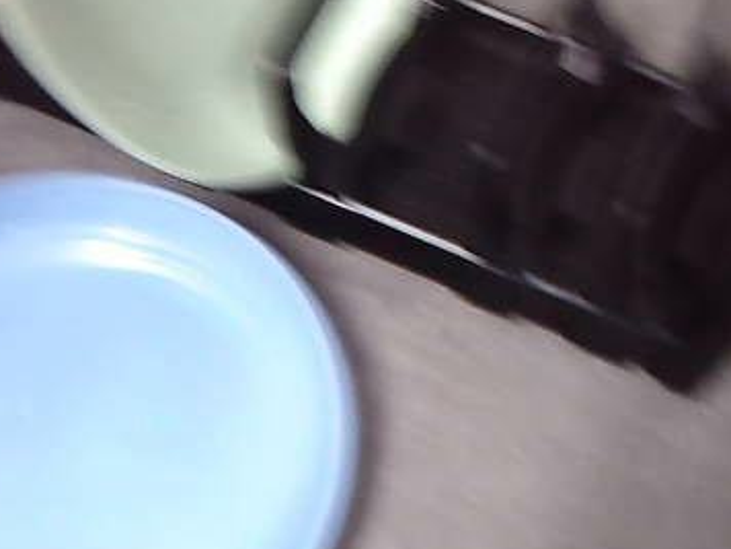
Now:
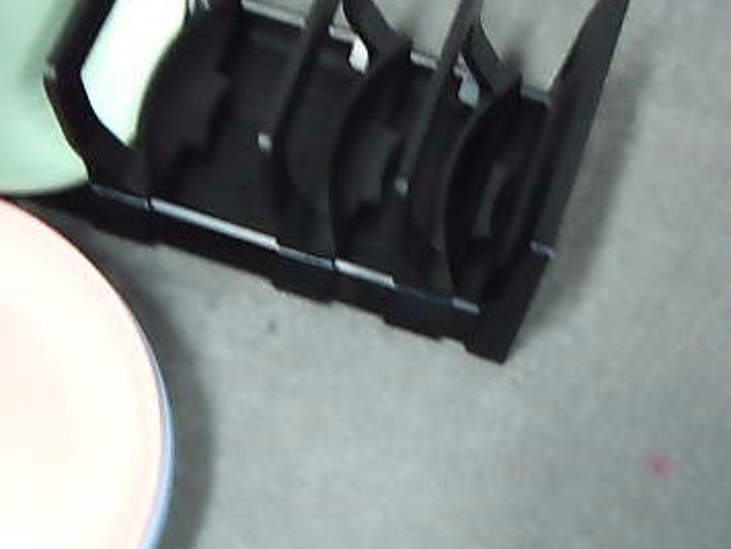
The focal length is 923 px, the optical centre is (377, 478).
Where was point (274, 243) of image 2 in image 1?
[467, 253]
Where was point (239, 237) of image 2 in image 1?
[434, 245]
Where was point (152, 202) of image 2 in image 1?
[351, 204]
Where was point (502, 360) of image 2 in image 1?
[690, 393]
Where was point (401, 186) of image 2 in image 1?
[618, 207]
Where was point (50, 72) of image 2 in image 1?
[264, 64]
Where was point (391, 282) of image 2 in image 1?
[584, 304]
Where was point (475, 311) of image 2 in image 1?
[671, 342]
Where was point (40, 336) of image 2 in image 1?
[223, 326]
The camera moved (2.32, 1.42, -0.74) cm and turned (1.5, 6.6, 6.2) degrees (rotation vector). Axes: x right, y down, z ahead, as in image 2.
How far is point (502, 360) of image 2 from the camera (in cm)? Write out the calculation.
Match in image 1: (690, 393)
Lens distortion: small
Corrected for the turn = (690, 393) rotated by (-1.5, -6.6, -6.2) degrees = (566, 393)
Shift in x = 566 − 502 = 64 px
Pixels from centre = 566 − 377 = 189 px
Depth = (focal length × move right − pixels from centre × move ahead) ÷ shift = (923 × 2.32 − 189 × (-0.74)) ÷ 64 = (2141.36 − (-139.86)) ÷ 64 = 2281.22 ÷ 64 = 35.6 cm
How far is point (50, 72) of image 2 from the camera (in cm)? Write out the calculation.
Match in image 1: (264, 64)
Lens distortion: small
Corrected for the turn = (264, 64) rotated by (-1.5, -6.6, -6.2) degrees = (112, 104)
Shift in x = 112 − 50 = 62 px
Pixels from centre = 112 − 377 = -265 px
Depth = (focal length × move right − pixels from centre × move ahead) ÷ shift = (923 × 2.32 − (-265) × (-0.74)) ÷ 62 = (2141.36 − 196.1) ÷ 62 = 1945.26 ÷ 62 = 31.4 cm
